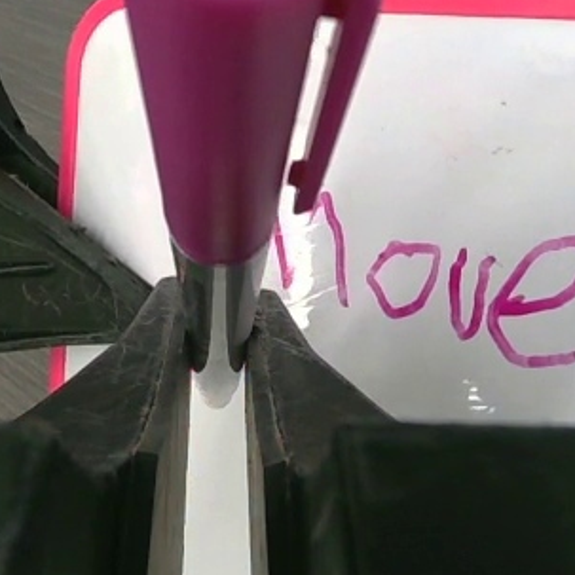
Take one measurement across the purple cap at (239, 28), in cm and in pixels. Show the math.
Real span ≈ 1.7 cm
Edge pixels: (134, 50), (380, 1)
Apparent span = √((380 − 134)² + (50 − 1)²) = 251 px
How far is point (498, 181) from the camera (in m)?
0.17
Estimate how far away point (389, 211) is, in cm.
18.0
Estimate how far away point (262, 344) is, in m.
0.11
